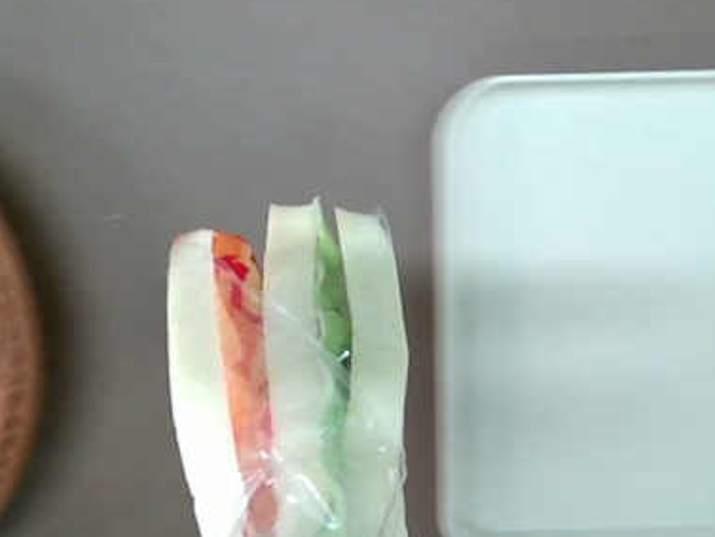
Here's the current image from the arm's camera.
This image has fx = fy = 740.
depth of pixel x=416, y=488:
40.7 centimetres
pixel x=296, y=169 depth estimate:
38.0 centimetres
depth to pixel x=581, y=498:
40.4 centimetres
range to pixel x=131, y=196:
38.4 centimetres
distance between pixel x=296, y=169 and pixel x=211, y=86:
5.9 centimetres
